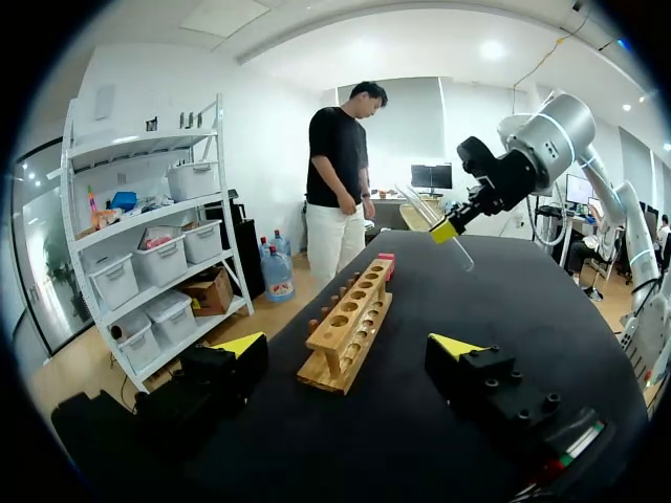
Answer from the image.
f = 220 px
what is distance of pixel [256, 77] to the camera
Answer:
1.7 m
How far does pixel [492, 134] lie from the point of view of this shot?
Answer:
2.0 m
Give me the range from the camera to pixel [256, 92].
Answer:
1.8 m
